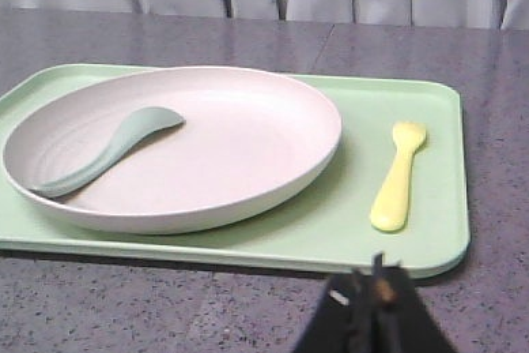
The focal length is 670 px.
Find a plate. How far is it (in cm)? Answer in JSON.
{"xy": [259, 135], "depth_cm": 51.7}
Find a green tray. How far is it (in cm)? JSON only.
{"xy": [320, 231], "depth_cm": 40.6}
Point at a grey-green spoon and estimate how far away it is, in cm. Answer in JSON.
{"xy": [144, 121], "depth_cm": 49.7}
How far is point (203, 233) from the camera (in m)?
0.399
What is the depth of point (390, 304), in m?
0.098
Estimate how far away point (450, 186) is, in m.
0.452
